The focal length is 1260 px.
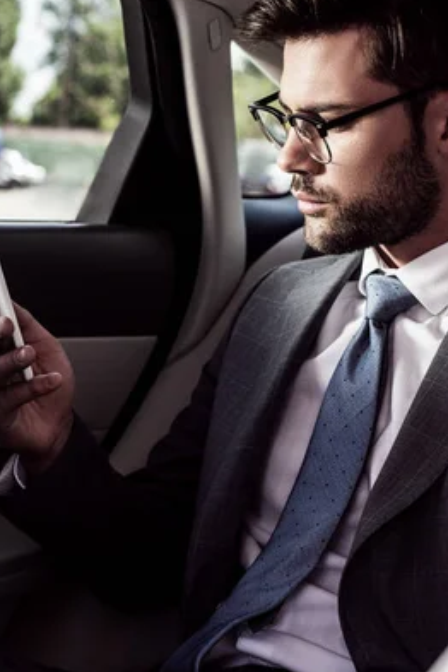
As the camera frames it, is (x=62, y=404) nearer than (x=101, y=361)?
Yes

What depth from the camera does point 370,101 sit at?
65.4 inches

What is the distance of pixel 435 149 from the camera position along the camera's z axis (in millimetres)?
1698

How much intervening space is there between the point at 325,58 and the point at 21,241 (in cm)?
64

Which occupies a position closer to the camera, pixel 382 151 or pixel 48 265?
pixel 382 151

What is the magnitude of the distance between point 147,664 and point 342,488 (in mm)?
564

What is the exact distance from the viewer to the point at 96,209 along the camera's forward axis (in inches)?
90.8

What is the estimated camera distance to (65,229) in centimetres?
214

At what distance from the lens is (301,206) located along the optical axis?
68.0 inches

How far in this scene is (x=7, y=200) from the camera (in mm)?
2244

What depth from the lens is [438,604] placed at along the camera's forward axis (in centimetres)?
139

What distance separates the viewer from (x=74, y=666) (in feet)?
6.28

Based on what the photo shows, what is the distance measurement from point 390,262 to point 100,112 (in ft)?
3.12

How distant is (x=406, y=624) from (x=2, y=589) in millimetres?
707

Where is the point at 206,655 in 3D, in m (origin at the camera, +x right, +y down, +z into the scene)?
(-0.02, 0.39, 1.53)

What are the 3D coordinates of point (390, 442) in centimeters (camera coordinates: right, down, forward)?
(20, 13, 152)

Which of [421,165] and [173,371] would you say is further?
[173,371]

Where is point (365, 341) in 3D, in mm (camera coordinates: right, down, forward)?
(177, 6, 1584)

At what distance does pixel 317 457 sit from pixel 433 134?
0.48 m

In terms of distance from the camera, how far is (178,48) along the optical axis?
88.5 inches

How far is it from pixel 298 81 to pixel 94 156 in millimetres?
762
